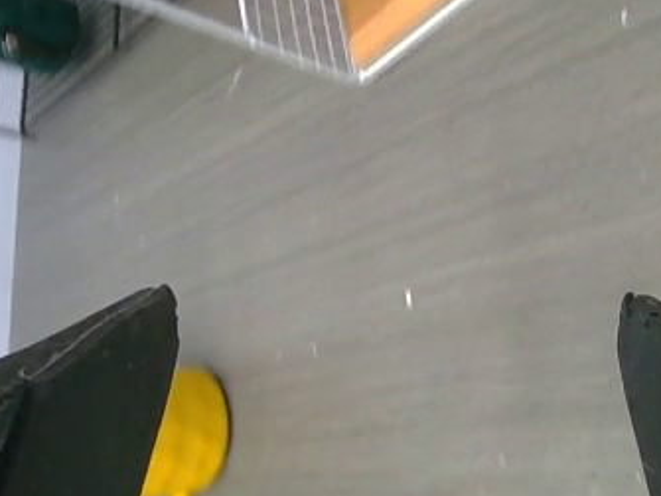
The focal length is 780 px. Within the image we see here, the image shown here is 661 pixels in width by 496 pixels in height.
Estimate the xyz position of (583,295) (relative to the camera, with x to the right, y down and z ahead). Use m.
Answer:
(0.108, 0.020, 0.321)

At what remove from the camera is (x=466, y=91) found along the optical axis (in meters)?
0.383

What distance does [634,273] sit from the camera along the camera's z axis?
0.304 metres

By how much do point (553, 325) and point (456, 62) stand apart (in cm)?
14.5

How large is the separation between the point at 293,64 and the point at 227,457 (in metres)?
0.255

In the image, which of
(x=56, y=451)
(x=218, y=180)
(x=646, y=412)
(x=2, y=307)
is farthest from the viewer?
(x=2, y=307)

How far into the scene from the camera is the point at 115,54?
2.324 feet

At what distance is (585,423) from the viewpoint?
315mm

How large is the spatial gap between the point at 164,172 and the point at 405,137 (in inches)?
10.25

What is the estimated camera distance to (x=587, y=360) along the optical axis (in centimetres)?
31.7

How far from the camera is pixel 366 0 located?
0.432m

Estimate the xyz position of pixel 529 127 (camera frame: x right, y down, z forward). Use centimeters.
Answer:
(9.3, -5.6, 35.0)

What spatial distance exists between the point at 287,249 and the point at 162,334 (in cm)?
33.7

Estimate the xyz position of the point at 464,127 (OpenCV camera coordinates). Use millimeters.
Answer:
(68, -60, 381)

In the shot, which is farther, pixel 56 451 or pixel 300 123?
pixel 300 123

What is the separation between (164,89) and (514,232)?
1.214ft

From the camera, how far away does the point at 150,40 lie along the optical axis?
656 mm

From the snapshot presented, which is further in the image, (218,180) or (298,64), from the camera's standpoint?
(218,180)

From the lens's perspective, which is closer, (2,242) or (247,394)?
(247,394)

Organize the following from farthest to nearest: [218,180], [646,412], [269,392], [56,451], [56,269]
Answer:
1. [56,269]
2. [218,180]
3. [269,392]
4. [646,412]
5. [56,451]

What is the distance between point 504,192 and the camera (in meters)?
0.359

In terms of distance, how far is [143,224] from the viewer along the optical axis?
24.73 inches

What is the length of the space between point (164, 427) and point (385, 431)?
148 millimetres
